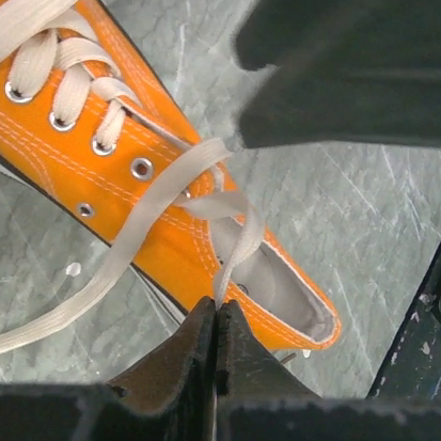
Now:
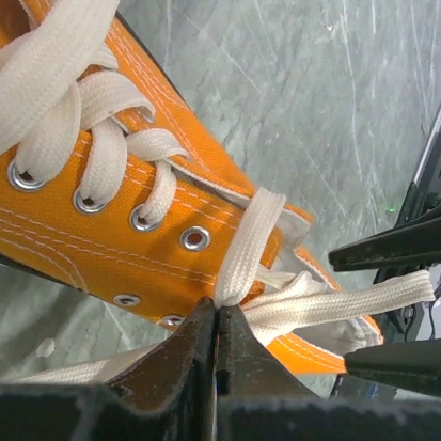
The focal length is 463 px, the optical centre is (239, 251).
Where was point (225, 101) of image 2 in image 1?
[235, 102]
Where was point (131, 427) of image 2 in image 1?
on the gripper
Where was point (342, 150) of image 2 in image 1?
[367, 153]
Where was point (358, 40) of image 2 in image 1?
hidden
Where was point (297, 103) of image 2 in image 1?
hidden
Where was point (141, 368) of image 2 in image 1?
on the gripper
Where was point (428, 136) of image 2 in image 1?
out of view
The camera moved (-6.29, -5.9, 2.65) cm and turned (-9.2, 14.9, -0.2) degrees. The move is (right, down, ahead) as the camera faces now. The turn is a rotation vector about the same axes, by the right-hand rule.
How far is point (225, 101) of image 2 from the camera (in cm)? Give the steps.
Match in image 1: (235, 102)
Lens distortion: small
Corrected for the turn = (235, 102) rotated by (9.2, -14.9, 0.2) degrees = (107, 6)
Shift in x = 107 − 225 = -118 px
Pixels from centre = 107 − 239 = -132 px
Depth = (focal length × move right − pixels from centre × move ahead) ÷ shift = (463 × (-6.29) − (-132) × 2.65) ÷ (-118) = (-2912.27 − (-349.8)) ÷ (-118) = -2562.47 ÷ (-118) = 21.7 cm
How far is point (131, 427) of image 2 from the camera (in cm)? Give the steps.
Match in image 1: it moves with the camera, so can't triangulate
Depth ≈ 4.1 cm
